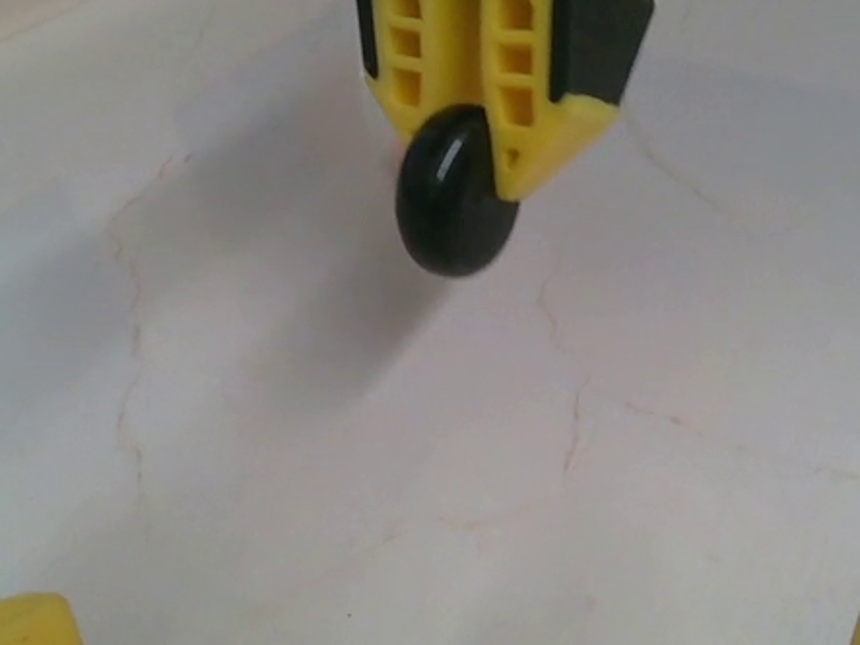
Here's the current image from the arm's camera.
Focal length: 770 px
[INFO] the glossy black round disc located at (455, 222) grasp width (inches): 1.1
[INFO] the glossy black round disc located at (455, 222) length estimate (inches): 1.7
